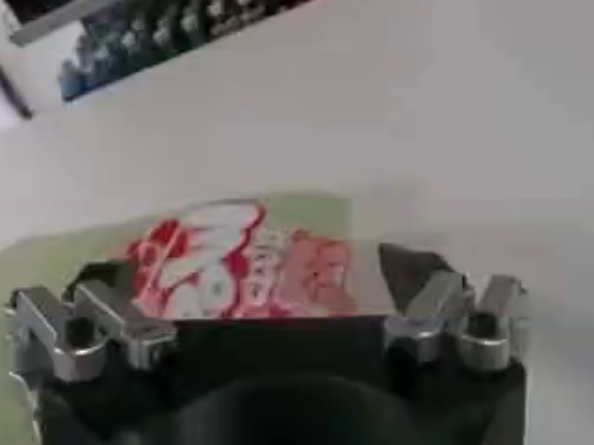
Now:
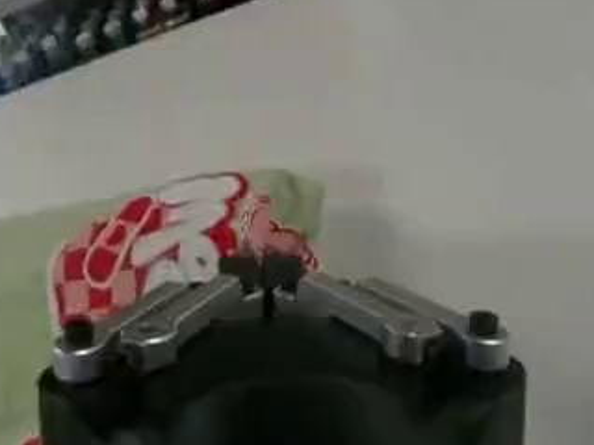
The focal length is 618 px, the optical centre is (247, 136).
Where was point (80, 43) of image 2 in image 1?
[158, 39]
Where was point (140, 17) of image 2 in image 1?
[215, 11]
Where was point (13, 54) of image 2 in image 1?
[95, 52]
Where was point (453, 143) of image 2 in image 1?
[556, 116]
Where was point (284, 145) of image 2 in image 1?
[383, 123]
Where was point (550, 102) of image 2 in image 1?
out of view
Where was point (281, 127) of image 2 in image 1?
[378, 106]
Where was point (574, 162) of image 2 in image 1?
out of view
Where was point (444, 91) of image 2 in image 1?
[544, 67]
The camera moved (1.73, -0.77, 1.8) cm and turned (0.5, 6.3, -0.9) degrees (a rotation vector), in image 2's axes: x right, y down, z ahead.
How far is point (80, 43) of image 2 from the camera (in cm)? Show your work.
In image 1: (158, 39)
Lens distortion: small
With the camera's turn undone = (158, 39) rotated by (-0.5, -6.3, 0.9) degrees = (89, 40)
Shift in x = 89 - 80 = 9 px, too small to triangulate
Depth by eye: about 132.9 cm
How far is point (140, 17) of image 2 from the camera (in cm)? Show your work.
In image 1: (215, 11)
Lens distortion: small
With the camera's turn undone = (215, 11) rotated by (-0.5, -6.3, 0.9) degrees = (148, 14)
Shift in x = 148 - 140 = 8 px, too small to triangulate
Depth by eye: about 128.4 cm
